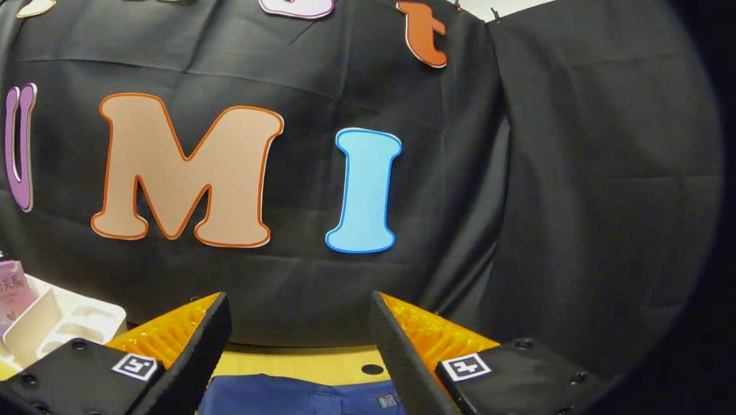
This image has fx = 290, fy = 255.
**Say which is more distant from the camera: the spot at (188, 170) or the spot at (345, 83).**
The spot at (345, 83)

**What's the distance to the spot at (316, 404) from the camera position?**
44.0 cm

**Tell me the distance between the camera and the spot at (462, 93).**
96.8 cm

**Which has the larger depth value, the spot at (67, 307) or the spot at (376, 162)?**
The spot at (376, 162)

